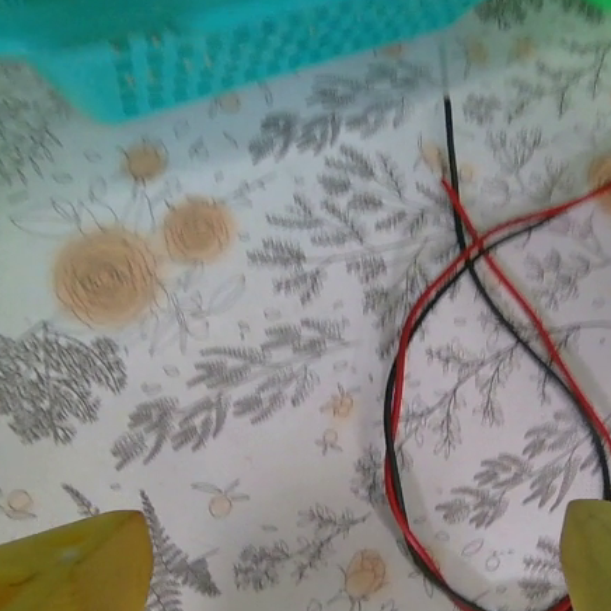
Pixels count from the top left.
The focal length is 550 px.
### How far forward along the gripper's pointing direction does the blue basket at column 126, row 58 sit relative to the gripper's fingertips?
12.1 centimeters

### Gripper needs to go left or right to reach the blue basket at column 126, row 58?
left

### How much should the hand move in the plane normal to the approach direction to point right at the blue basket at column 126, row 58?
7.1 centimeters left; 7.5 centimeters up

